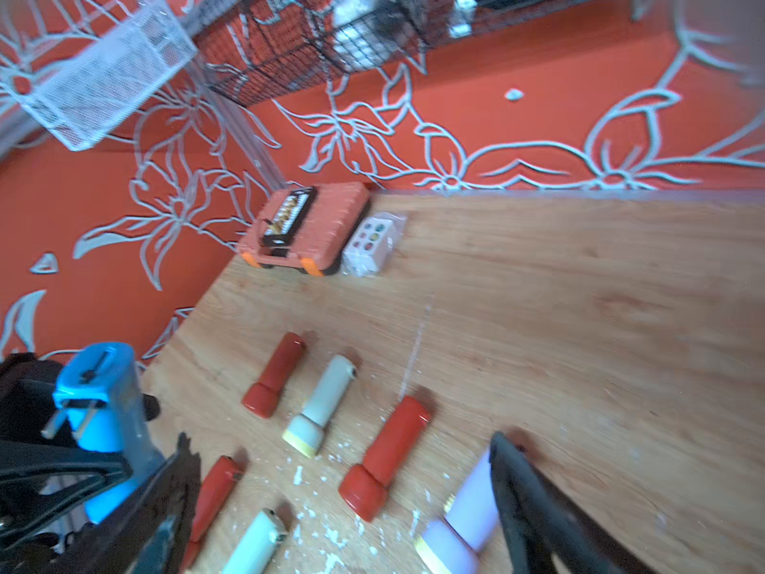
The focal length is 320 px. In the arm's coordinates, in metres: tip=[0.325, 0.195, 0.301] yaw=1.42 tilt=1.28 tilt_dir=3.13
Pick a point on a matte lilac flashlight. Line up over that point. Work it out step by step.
Matte lilac flashlight: pixel (453, 539)
Where the gripper would land: (492, 570)
Error right in the image ≈ -0.021 m
Error up in the image ≈ 0.017 m
Image right, in the arm's axes = (cos(yaw), sin(yaw)) = (cos(1.42), sin(1.42)) = (0.150, 0.989)
Image up, in the arm's axes = (-sin(yaw), cos(yaw)) = (-0.989, 0.150)
Move = error right × image right + error up × image up = -0.021 × (0.150, 0.989) + 0.017 × (-0.989, 0.150) = (-0.020, -0.018) m
Goal = tip + move = (0.325, 0.195) + (-0.020, -0.018) = (0.305, 0.177) m
Distance to move = √((-0.020)² + (-0.018)²) = 0.027 m
Already lined up (within 0.02 m)? 0.027 ≥ 0.02, so no
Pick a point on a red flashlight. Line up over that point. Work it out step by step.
Red flashlight: pixel (367, 481)
Where the gripper would land: (492, 570)
Error right in the image ≈ -0.097 m
Error up in the image ≈ 0.067 m
Image right, in the arm's axes = (cos(yaw), sin(yaw)) = (cos(1.42), sin(1.42)) = (0.150, 0.989)
Image up, in the arm's axes = (-sin(yaw), cos(yaw)) = (-0.989, 0.150)
Move = error right × image right + error up × image up = -0.097 × (0.150, 0.989) + 0.067 × (-0.989, 0.150) = (-0.081, -0.086) m
Goal = tip + move = (0.325, 0.195) + (-0.081, -0.086) = (0.244, 0.109) m
Distance to move = √((-0.081)² + (-0.086)²) = 0.118 m
Already lined up (within 0.02 m)? 0.118 ≥ 0.02, so no
